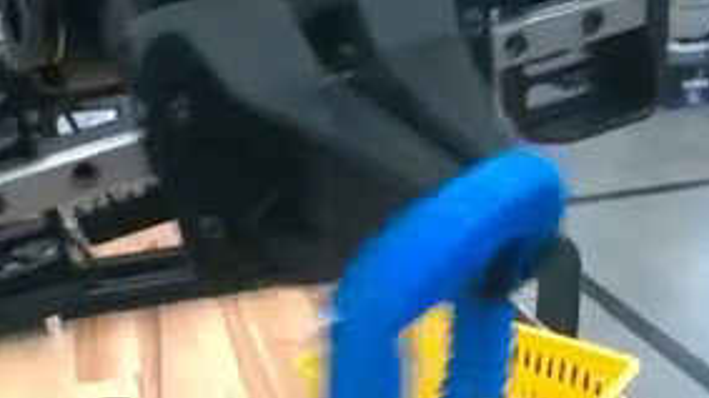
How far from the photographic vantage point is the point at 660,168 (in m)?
3.432

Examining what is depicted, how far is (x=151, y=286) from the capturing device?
2.107 ft

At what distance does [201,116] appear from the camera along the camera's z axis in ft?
0.495

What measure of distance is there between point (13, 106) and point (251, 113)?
0.169 ft

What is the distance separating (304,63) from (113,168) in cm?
4.5

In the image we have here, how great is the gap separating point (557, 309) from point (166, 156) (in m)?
0.528

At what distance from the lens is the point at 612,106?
8.65 inches

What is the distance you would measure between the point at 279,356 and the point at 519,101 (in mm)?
392

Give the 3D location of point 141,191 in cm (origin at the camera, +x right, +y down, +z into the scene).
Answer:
(-4.5, -0.2, 16.8)

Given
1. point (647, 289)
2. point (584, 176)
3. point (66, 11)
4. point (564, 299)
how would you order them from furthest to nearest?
point (584, 176) > point (647, 289) > point (564, 299) > point (66, 11)

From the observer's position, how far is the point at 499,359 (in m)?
0.115

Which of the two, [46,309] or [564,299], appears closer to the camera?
[46,309]

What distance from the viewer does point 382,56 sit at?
0.493ft

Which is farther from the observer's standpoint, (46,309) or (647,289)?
(647,289)

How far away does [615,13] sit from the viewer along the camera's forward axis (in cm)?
20.1

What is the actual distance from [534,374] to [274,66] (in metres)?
0.378

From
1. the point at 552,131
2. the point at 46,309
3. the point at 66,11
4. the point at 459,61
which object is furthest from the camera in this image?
the point at 66,11

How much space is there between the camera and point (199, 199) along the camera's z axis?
0.510ft

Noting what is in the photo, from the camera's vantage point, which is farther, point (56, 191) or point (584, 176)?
point (584, 176)

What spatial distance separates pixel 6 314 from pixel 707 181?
341.8 cm

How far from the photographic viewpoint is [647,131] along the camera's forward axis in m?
3.912

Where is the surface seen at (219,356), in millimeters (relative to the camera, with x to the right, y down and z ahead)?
(-97, 113, 567)

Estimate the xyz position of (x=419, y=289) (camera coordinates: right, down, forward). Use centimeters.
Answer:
(0.7, 1.1, 9.6)
